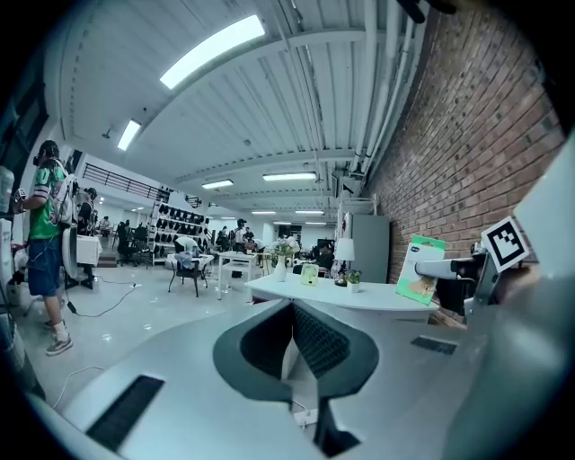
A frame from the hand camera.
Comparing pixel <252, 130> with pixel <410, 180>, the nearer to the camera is pixel <410, 180>.
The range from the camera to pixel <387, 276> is 160 centimetres.
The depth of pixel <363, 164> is 201 centimetres.
